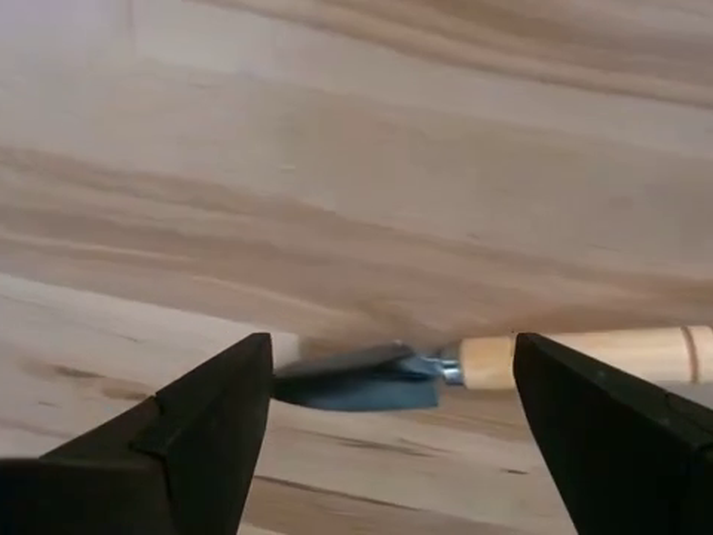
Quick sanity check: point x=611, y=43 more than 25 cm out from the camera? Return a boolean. false
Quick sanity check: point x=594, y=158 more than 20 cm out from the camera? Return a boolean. false
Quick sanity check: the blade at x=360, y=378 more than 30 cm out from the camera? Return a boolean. false
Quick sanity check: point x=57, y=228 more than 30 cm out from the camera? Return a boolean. false
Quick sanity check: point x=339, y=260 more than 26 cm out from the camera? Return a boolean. false
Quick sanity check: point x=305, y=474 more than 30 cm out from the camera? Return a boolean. false
